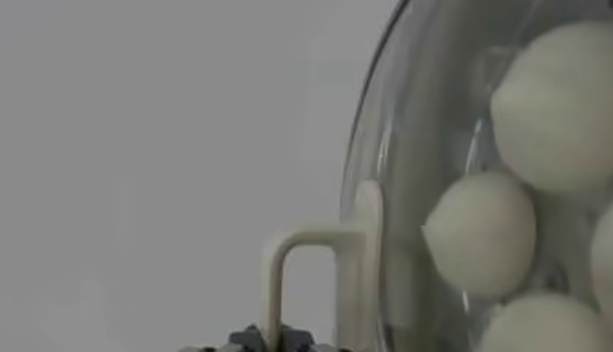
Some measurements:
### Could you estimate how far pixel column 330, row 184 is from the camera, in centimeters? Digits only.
57.8

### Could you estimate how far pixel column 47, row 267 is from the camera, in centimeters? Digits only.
52.1

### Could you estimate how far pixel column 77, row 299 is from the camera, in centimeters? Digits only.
52.3

